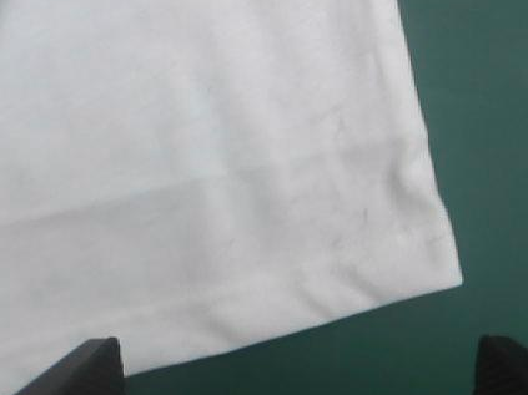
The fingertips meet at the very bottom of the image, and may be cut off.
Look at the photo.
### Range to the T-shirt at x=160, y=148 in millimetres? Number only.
193

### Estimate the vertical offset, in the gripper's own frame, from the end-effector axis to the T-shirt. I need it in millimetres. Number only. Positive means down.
-26

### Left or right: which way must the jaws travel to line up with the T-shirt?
left

